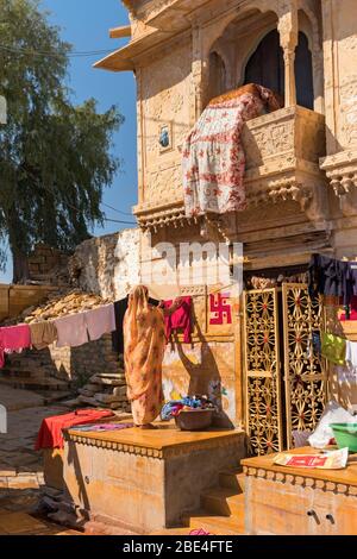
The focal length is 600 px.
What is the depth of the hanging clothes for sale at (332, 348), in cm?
693.4
